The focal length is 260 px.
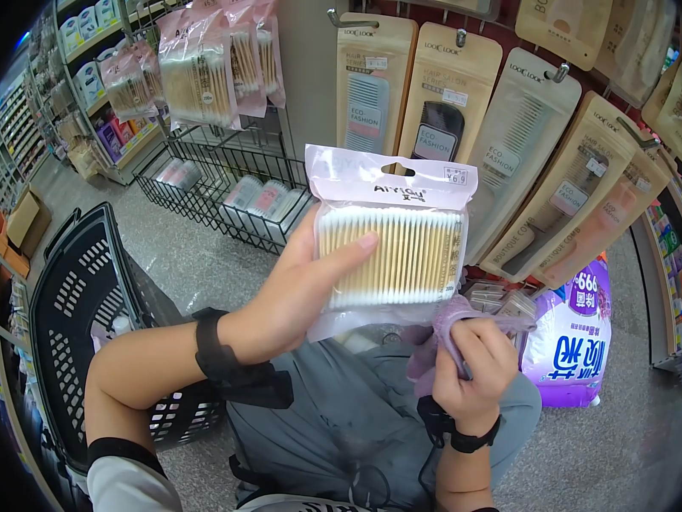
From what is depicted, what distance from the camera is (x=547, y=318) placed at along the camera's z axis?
1.443ft

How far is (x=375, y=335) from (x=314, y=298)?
0.494 m

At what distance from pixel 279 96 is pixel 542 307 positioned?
643 millimetres

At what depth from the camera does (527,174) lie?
198 mm

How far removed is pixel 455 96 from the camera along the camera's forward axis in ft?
0.570

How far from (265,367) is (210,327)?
61 millimetres

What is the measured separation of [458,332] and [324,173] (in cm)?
16.5

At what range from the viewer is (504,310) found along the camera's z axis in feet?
1.324

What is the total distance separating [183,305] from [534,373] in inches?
37.57

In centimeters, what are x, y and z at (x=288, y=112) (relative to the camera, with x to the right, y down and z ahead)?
(-7.4, -19.1, 30.9)

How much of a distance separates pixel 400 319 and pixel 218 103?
0.267 m

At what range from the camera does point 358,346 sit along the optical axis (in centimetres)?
53.3

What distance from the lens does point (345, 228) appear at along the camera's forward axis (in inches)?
7.33

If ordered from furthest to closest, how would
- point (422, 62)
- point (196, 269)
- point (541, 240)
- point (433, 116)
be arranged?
1. point (196, 269)
2. point (541, 240)
3. point (433, 116)
4. point (422, 62)

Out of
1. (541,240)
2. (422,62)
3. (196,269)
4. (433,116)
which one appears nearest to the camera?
(422,62)

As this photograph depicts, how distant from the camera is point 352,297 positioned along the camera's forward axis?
195 millimetres

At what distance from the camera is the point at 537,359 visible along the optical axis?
42.3 cm

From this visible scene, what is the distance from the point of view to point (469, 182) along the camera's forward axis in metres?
0.206

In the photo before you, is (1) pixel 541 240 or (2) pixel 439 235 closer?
(2) pixel 439 235

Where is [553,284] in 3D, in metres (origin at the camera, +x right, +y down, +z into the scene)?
(0.328, 0.046, 0.306)

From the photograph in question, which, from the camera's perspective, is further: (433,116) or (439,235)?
(433,116)

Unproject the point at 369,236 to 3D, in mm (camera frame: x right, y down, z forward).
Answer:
(20, -14, 183)

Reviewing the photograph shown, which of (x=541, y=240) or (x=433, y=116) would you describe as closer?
(x=433, y=116)
